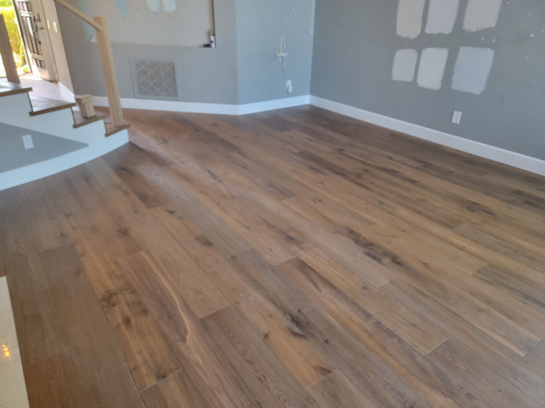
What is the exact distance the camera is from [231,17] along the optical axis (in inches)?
172

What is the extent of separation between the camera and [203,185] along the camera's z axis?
2959 mm

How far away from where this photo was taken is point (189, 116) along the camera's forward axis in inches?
188

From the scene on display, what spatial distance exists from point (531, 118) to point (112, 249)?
11.7ft

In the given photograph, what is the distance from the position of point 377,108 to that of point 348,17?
117 cm

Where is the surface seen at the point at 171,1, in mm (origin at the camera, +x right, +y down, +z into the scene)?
(-1235, -2475, 4488)

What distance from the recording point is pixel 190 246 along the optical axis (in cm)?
221

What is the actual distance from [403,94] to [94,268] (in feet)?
12.1

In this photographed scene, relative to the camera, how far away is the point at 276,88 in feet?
16.6

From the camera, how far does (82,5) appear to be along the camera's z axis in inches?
178

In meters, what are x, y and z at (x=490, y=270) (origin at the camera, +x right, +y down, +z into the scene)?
(1.23, 0.38, 2.08)

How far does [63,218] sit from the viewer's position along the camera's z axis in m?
2.46

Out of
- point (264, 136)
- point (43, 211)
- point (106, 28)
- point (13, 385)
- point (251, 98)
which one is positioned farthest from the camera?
point (251, 98)

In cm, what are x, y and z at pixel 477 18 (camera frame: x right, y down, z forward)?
(189, -171, 339)

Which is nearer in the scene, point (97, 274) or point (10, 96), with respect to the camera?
point (97, 274)

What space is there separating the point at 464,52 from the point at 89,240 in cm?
366

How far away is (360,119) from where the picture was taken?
479cm

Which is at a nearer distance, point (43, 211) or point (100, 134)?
point (43, 211)

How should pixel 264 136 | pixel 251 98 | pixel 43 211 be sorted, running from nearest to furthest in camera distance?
pixel 43 211, pixel 264 136, pixel 251 98

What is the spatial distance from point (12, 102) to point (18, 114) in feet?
0.29

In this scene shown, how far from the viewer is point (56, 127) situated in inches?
118

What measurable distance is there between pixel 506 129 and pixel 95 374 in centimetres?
376
